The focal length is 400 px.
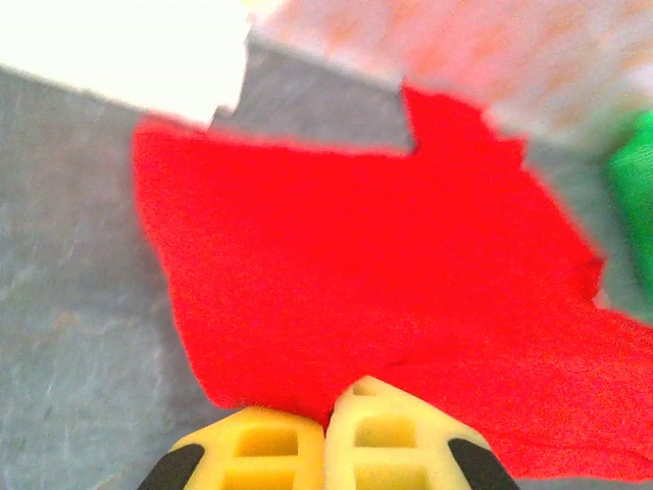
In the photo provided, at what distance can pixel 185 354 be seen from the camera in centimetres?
35.4

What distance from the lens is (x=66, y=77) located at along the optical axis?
42.6cm

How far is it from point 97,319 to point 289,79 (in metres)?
0.39

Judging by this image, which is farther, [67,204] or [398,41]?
[398,41]

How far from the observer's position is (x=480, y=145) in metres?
0.62

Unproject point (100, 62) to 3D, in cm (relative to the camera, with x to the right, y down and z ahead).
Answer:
(-24.8, -20.5, 44.5)

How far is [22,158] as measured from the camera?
1.253 feet

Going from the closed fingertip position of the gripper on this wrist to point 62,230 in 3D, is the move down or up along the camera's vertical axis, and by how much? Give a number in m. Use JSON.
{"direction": "up", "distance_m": 0.049}

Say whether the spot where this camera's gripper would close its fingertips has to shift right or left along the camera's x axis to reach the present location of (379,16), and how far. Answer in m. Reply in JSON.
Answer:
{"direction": "right", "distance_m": 0.080}

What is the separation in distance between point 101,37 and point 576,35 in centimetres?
63.5

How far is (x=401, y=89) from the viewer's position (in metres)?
0.63

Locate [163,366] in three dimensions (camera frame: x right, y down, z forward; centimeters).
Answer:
(-13.6, 10.4, 34.4)

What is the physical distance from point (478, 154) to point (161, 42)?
1.517 ft

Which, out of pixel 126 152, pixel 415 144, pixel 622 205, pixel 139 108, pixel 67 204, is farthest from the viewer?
pixel 622 205

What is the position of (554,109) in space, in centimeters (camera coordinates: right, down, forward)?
(40.1, -23.4, 68.4)

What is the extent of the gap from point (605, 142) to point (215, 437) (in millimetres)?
894

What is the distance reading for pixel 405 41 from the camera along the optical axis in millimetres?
595

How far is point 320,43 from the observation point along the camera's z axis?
0.60 metres

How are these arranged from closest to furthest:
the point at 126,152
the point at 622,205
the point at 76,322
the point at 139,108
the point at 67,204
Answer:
the point at 76,322
the point at 67,204
the point at 126,152
the point at 139,108
the point at 622,205

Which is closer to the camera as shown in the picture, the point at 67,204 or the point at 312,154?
the point at 67,204

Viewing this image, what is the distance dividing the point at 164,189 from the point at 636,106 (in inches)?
29.91

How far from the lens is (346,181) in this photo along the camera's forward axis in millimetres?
475

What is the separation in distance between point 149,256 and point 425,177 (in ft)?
1.16

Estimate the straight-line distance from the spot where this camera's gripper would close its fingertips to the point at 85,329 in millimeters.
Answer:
317

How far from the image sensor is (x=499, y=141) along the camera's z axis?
651 mm

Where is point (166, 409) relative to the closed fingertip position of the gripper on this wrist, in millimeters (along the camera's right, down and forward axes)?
(-129, 101, 237)

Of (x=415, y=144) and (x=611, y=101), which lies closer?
(x=415, y=144)
